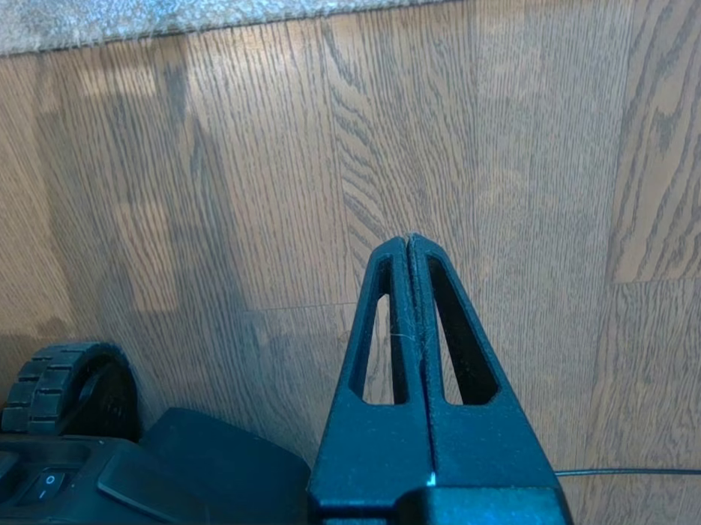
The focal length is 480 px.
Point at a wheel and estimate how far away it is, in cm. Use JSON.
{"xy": [71, 398], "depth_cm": 45.3}
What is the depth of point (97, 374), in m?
0.485
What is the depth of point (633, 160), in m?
0.431
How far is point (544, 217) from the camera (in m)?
0.457
